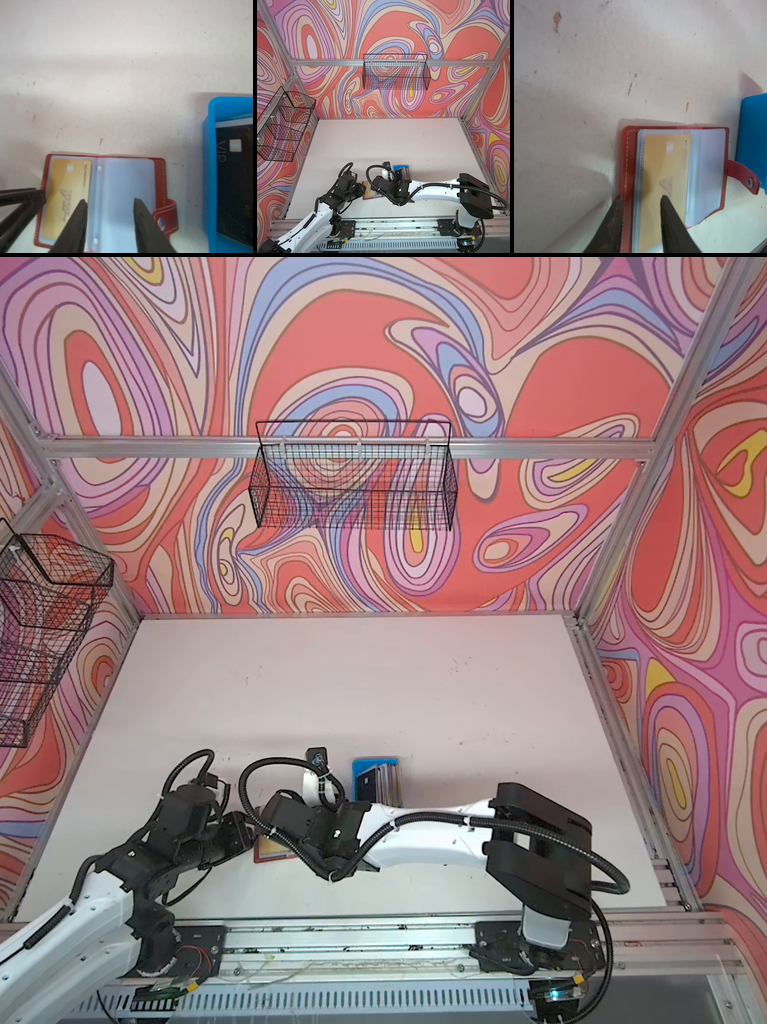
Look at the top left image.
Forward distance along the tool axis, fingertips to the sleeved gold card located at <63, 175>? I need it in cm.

around 7.5 cm

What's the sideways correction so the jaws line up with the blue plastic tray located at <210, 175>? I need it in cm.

right by 8.7 cm

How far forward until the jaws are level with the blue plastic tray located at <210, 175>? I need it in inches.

around 1.0 in

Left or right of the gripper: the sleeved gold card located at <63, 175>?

left

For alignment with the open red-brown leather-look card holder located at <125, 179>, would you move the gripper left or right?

right

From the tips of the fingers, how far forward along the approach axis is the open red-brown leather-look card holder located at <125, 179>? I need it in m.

around 0.061 m

